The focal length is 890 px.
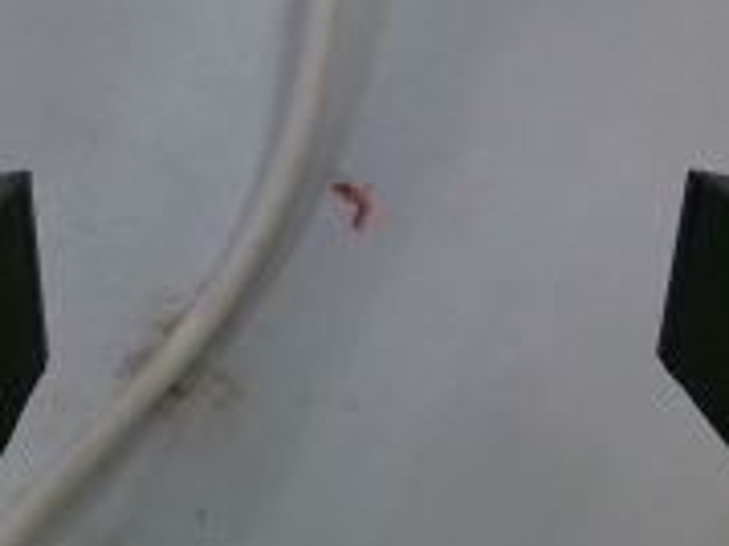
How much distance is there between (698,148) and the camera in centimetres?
20.3

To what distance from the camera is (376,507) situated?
202mm

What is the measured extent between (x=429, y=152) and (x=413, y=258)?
0.023 m

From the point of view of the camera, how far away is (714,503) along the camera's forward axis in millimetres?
213

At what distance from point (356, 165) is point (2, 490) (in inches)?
4.15

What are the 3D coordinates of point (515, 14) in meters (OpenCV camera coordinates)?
(0.032, -0.057, 0.194)

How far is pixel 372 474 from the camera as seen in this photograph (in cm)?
20.1

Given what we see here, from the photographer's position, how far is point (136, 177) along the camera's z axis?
0.186 meters

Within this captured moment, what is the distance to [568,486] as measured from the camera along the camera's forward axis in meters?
0.207

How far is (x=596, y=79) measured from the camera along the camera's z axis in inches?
7.78

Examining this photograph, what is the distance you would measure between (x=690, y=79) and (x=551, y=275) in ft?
0.174

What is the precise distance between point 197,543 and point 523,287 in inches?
3.61

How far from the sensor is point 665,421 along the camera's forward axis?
0.209 metres

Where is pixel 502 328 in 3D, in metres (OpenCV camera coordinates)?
(0.030, 0.012, 0.201)

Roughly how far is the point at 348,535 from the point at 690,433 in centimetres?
8.1

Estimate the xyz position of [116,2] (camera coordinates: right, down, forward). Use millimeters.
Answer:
(-53, -58, 181)

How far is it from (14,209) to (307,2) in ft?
0.319

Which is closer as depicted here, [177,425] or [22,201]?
[22,201]

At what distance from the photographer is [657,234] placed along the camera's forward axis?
8.02 inches

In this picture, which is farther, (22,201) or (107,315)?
(107,315)
